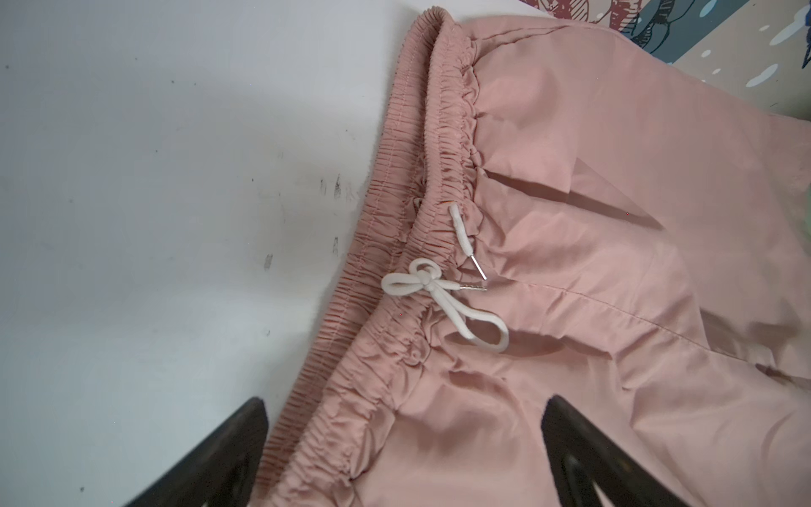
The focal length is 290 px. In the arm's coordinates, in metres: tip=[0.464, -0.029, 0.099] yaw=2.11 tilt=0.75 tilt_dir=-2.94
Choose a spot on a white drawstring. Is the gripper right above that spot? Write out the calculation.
White drawstring: at (443, 298)
Going straight down, the gripper lands at: (365, 376)
Offset right in the picture ≈ 0.044 m
Offset up in the picture ≈ 0.040 m
Picture right, in the arm's axes = (cos(yaw), sin(yaw)) = (cos(2.11), sin(2.11)) = (-0.513, 0.858)
Picture up, in the arm's axes = (-sin(yaw), cos(yaw)) = (-0.858, -0.513)
Move = offset right · picture right + offset up · picture up = 0.044 · (-0.513, 0.858) + 0.040 · (-0.858, -0.513) = (-0.057, 0.017) m
Target = tip + move = (0.464, -0.029) + (-0.057, 0.017) = (0.407, -0.012) m
Length of the move = √((-0.057)² + 0.017²) = 0.059 m
Lined up (within 0.02 m)? 0.059 ≥ 0.02, so no
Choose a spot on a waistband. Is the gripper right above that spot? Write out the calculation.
Waistband: at (421, 175)
Going straight down, the gripper lands at: (365, 376)
Offset right in the picture ≈ 0.036 m
Offset up in the picture ≈ 0.118 m
Picture right, in the arm's axes = (cos(yaw), sin(yaw)) = (cos(2.11), sin(2.11)) = (-0.513, 0.858)
Picture up, in the arm's axes = (-sin(yaw), cos(yaw)) = (-0.858, -0.513)
Move = offset right · picture right + offset up · picture up = 0.036 · (-0.513, 0.858) + 0.118 · (-0.858, -0.513) = (-0.120, -0.030) m
Target = tip + move = (0.464, -0.029) + (-0.120, -0.030) = (0.344, -0.059) m
Length of the move = √((-0.120)² + (-0.030)²) = 0.124 m
Lined up (within 0.02 m)? 0.124 ≥ 0.02, so no
